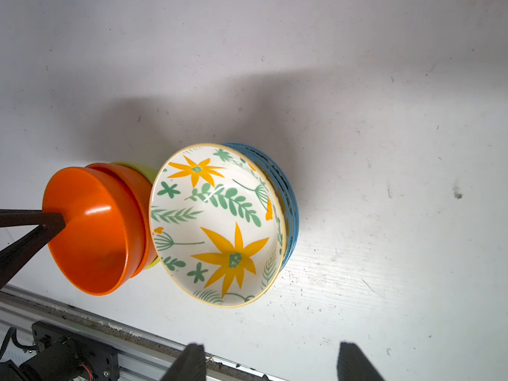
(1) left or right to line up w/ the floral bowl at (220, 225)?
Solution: left
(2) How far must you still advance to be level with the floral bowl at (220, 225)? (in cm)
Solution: 15.6 centimeters
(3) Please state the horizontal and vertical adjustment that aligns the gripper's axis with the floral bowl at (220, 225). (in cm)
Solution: 5.0 centimeters left / 3.6 centimeters down
